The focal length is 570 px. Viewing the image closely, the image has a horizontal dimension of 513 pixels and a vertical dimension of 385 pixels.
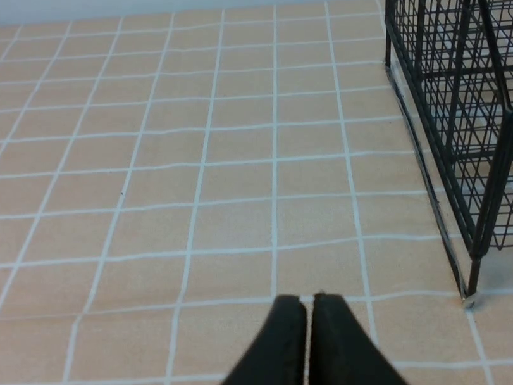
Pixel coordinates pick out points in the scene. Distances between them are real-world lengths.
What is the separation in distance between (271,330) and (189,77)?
395mm

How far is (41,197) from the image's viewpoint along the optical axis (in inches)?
14.65

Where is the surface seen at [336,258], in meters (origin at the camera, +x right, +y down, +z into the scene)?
(0.044, 0.036, 0.308)

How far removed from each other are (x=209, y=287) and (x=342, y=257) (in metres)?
0.07

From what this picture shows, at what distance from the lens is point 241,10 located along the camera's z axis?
557 mm

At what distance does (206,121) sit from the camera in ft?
1.38

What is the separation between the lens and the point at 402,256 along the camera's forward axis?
305 mm

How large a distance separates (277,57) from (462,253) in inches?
9.94

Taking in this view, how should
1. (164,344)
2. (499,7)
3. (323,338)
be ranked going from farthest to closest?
(499,7) → (164,344) → (323,338)

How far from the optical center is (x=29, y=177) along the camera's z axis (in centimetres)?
39.0

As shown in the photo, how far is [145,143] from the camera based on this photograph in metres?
0.41

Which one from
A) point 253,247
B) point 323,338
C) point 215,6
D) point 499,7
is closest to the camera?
point 323,338

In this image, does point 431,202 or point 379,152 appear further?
point 379,152

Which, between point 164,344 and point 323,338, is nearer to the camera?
point 323,338

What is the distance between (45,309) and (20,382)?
4.2 cm

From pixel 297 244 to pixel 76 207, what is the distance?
0.463ft

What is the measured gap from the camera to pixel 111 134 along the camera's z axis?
16.49 inches

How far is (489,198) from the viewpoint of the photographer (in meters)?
0.22

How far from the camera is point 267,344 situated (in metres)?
0.09

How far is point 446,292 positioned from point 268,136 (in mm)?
171

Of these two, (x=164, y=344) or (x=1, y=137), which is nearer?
(x=164, y=344)

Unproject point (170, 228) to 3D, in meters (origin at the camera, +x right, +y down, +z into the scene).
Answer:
(-0.050, 0.021, 0.339)

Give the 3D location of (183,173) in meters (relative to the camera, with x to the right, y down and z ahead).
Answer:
(-0.047, -0.013, 0.377)
